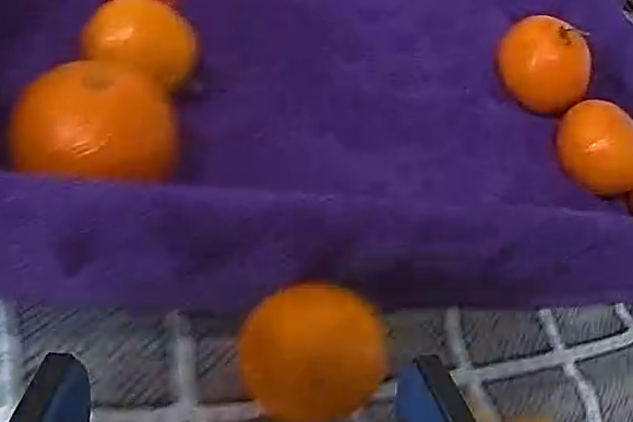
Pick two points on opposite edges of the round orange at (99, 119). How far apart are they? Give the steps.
Actual size ~ 4.0 cm
Endpoints: (12, 114), (176, 125)
Size in the image = sqrt((176 - 12)**2 + (125 - 114)**2) = 164 px
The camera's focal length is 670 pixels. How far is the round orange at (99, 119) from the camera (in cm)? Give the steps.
Depth = focal length * actual size / size in the image = 670 * 4.0 / 164 = 16.3 cm
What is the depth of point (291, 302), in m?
0.149
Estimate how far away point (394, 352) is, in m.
0.179
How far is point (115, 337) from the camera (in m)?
0.152
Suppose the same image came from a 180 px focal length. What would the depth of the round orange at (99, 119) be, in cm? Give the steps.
Depth = focal length * actual size / size in the image = 180 * 4.0 / 164 = 4.4 cm
